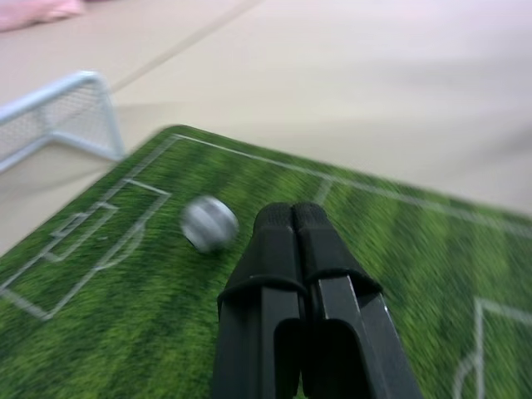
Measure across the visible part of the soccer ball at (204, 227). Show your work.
Physical size ≈ 2.3 cm
Endpoints: (189, 241), (227, 207)
Size in pixels = √((227 − 189)² + (241 − 207)²) = 51 px
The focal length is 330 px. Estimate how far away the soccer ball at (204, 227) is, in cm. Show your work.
Depth = focal length × physical size ÷ size in pixels = 330 × 2.3 ÷ 51 = 14.9 cm
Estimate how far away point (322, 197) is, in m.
0.177
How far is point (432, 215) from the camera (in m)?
0.163
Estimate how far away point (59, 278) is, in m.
0.146
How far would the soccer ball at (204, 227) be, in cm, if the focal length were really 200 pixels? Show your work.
Depth = focal length × physical size ÷ size in pixels = 200 × 2.3 ÷ 51 = 9.0 cm
